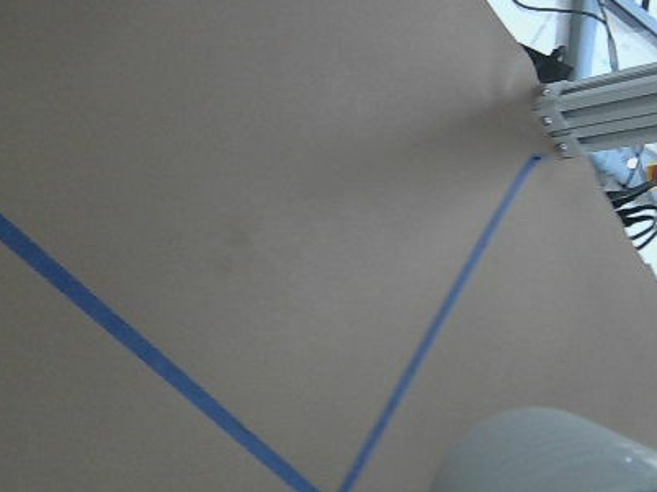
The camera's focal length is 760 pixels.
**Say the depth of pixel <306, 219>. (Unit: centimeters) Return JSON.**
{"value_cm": 50.4}

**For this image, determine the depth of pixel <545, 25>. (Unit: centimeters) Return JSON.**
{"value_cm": 84.9}

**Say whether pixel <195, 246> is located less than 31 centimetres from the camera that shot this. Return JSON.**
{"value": false}

